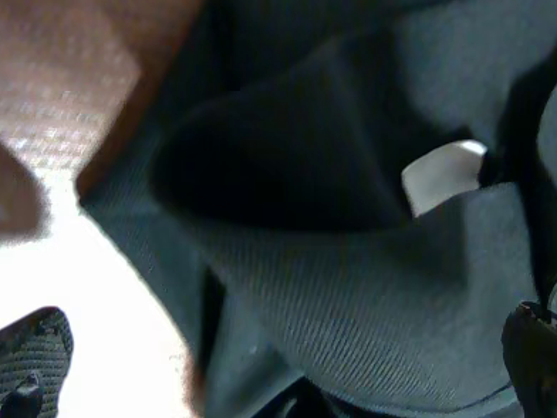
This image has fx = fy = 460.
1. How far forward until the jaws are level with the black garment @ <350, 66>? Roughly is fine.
Around 0.06 metres to go.
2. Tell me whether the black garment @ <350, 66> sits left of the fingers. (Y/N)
N.
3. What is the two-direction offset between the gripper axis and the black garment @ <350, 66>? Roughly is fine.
Go 0.02 metres to the right and 0.04 metres up.
